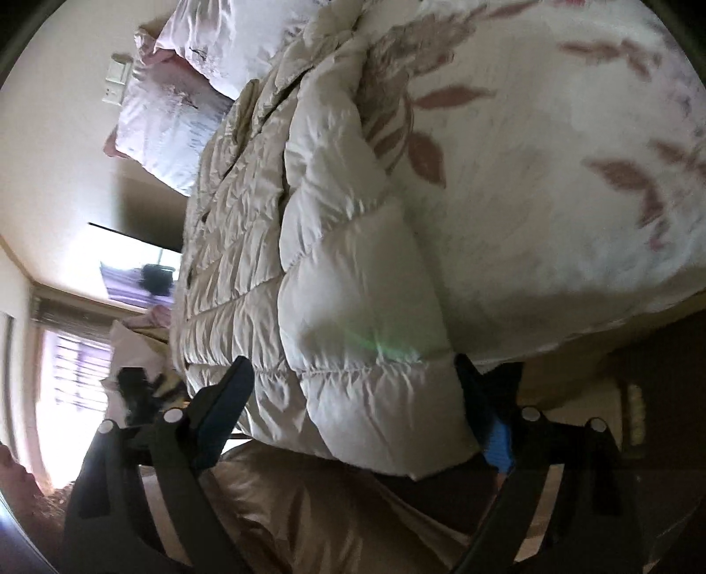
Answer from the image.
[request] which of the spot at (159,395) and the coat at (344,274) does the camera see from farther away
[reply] spot at (159,395)
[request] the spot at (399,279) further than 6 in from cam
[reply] No.
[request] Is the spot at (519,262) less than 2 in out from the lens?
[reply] No.
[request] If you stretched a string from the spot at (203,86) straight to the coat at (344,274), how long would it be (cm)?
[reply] 66.5
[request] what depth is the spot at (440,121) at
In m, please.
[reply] 0.105
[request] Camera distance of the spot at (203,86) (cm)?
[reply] 42.9
